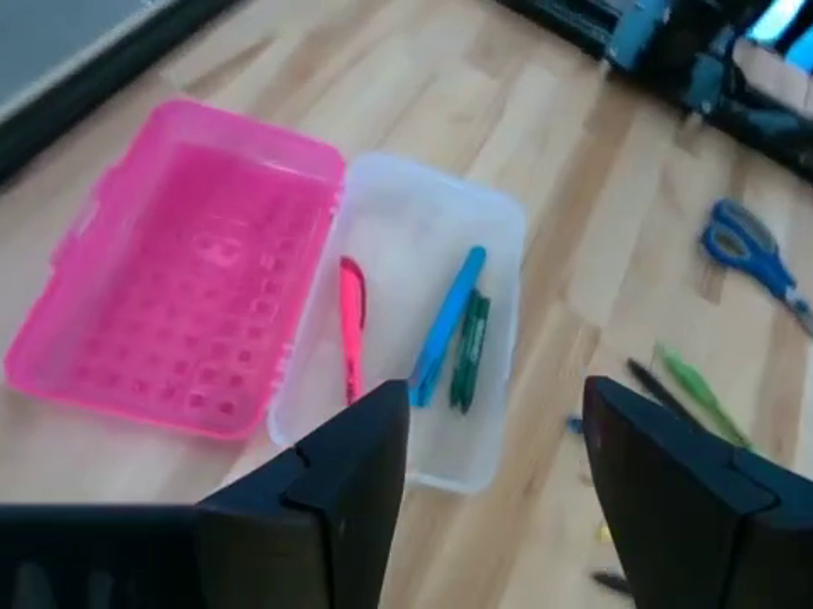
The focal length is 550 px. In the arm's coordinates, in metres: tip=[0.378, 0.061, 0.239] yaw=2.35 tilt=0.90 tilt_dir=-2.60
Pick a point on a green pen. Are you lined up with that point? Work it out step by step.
Green pen: pixel (470, 352)
Where the gripper would land if it went straight down: (348, 547)
Gap right in the image ≈ 0.070 m
Gap up in the image ≈ 0.125 m
Image right, in the arm's axes = (cos(yaw), sin(yaw)) = (cos(2.35), sin(2.35)) = (-0.703, 0.711)
Image up, in the arm's axes = (-sin(yaw), cos(yaw)) = (-0.711, -0.703)
Move = gap right × image right + gap up × image up = 0.070 × (-0.703, 0.711) + 0.125 × (-0.711, -0.703) = (-0.138, -0.038) m
Target = tip + move = (0.378, 0.061) + (-0.138, -0.038) = (0.240, 0.023) m
Distance to move = √((-0.138)² + (-0.038)²) = 0.143 m
Lined up (within 0.02 m)? 0.143 ≥ 0.02, so no
